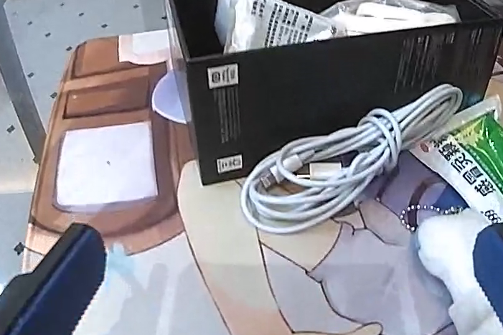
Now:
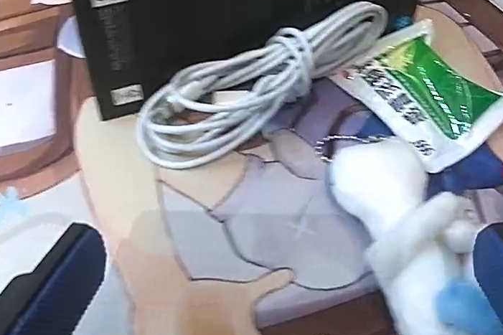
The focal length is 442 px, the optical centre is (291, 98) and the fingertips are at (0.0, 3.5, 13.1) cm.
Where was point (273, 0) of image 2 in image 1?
[365, 82]
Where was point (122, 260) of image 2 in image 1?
[227, 314]
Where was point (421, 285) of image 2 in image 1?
out of view
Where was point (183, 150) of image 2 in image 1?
[284, 217]
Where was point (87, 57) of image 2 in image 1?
[195, 128]
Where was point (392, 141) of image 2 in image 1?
[469, 213]
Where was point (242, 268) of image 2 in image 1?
[337, 323]
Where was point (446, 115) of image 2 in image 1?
out of view
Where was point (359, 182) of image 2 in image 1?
[442, 249]
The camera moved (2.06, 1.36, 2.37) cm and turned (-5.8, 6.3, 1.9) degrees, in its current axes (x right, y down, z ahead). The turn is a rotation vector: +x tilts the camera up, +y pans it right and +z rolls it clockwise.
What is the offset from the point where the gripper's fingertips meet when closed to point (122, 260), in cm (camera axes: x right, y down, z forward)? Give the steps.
Match in image 1: (227, 314)
Lens distortion: too large to triangulate
Depth ≈ 14.4 cm
Right of the camera ≈ -6.1 cm
Down from the camera ≈ 5.9 cm
Offset = (right, down, depth) - fingertips = (-6.1, 5.9, 14.4) - (0.0, 3.5, 13.1) = (-6.1, 2.4, 1.3) cm
Is that point where the fingertips would close? no
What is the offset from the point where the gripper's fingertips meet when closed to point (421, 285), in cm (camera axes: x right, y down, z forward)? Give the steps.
Match in image 1: out of view, so can't triangulate
Depth ≈ 12.3 cm
Right of the camera ≈ 4.0 cm
Down from the camera ≈ 5.8 cm
Offset = (right, down, depth) - fingertips = (4.0, 5.8, 12.3) - (0.0, 3.5, 13.1) = (4.0, 2.3, -0.8) cm
Is that point where the fingertips would close? no
